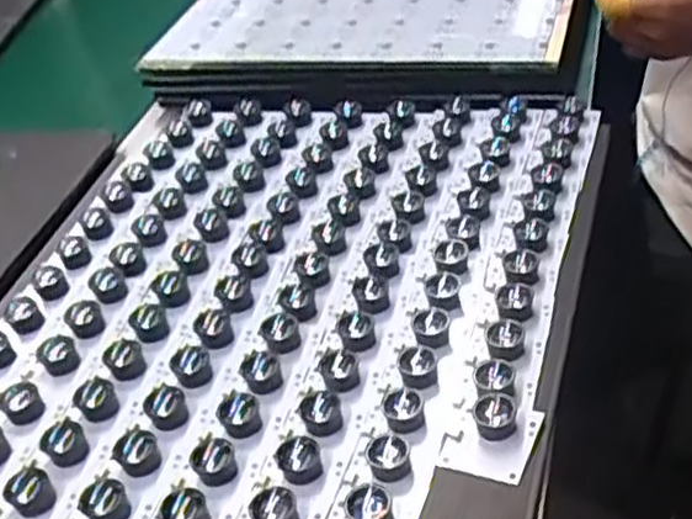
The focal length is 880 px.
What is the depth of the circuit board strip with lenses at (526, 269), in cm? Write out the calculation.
Edge pixels: (539, 107), (473, 477)
Actual size ≈ 24.2 cm
Apparent size = √((539 − 473)² + (477 − 107)²) = 376 px
Depth = focal length × actual size / apparent size = 880 × 24.2 / 376 = 56.6 cm
